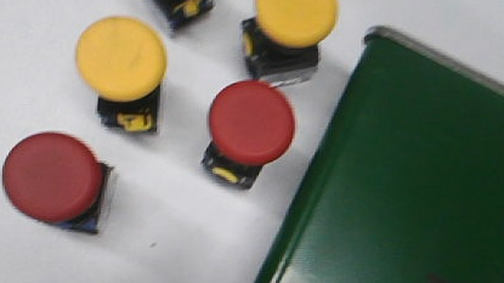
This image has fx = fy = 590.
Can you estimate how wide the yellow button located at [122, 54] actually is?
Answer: around 3.7 cm
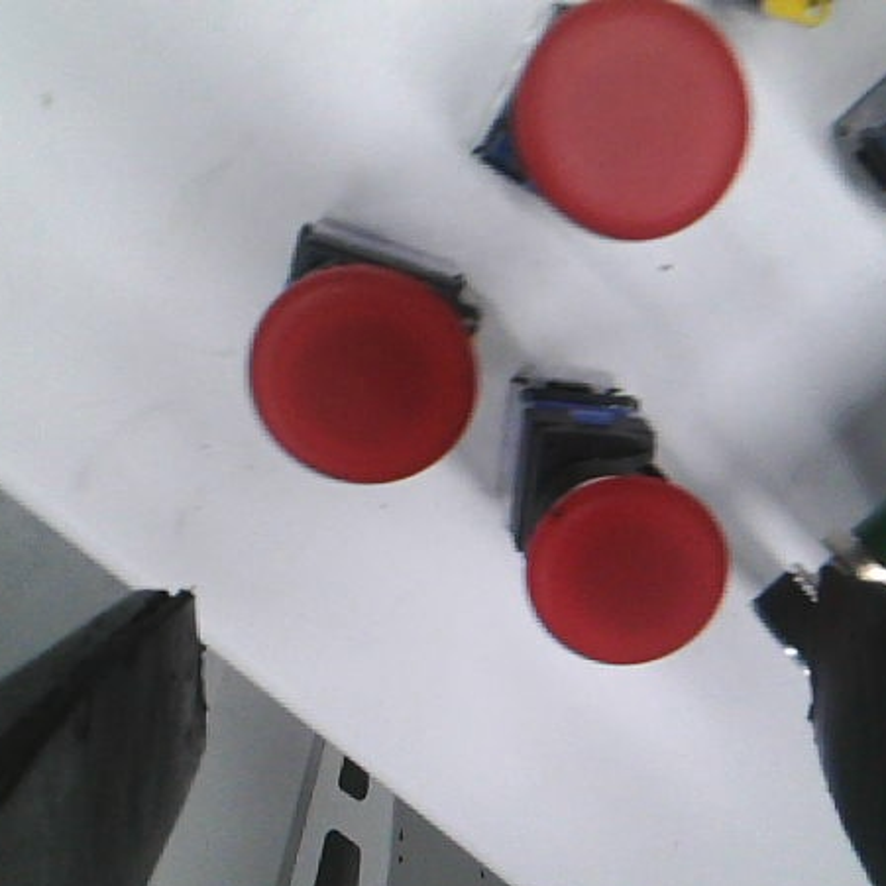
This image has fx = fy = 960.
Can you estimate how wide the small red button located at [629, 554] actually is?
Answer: around 3.7 cm
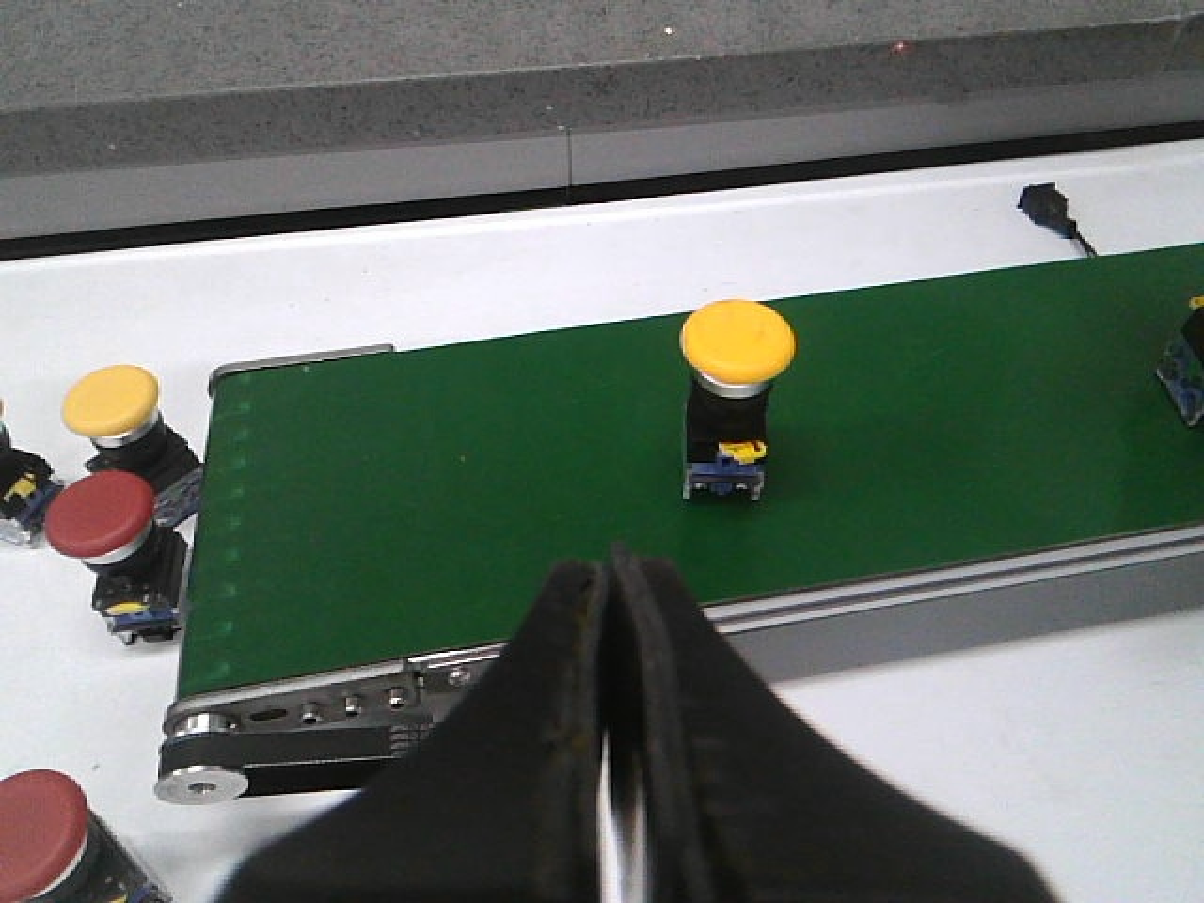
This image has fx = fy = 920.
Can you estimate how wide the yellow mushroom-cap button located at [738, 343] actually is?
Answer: around 3.7 cm
